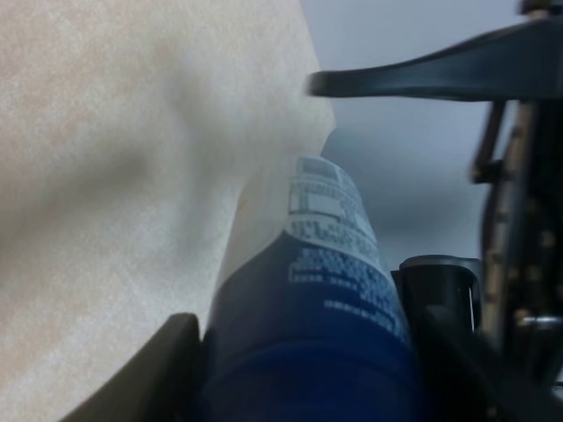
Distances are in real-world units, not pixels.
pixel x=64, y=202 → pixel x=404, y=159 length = 57.0 cm
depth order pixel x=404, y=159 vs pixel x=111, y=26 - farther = pixel x=404, y=159
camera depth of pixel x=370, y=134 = 77.7 cm
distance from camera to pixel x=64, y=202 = 31.6 cm
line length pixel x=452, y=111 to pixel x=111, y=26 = 50.4 cm
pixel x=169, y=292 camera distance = 39.4 cm
